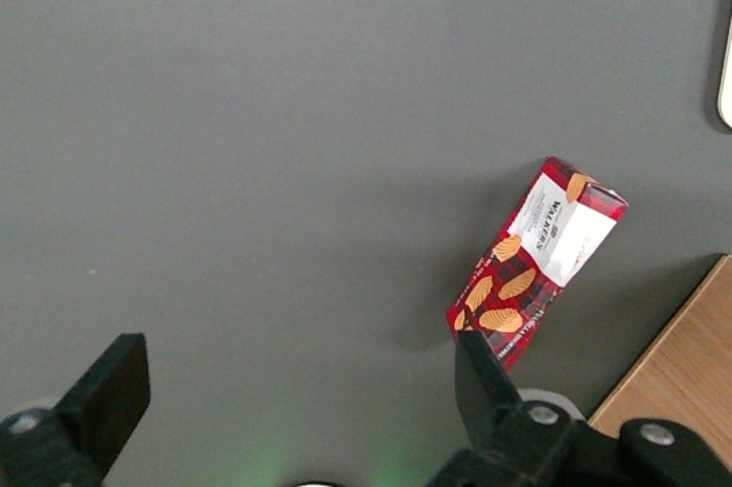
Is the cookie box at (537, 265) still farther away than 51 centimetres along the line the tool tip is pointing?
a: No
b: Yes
a
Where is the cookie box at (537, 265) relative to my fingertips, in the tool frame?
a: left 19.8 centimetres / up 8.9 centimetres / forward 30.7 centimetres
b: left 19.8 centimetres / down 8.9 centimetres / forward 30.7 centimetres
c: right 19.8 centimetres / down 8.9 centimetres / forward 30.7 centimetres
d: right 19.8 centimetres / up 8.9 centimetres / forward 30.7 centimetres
c
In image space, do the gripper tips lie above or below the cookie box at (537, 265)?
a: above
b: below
b
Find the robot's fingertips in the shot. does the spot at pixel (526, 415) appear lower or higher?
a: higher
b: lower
b
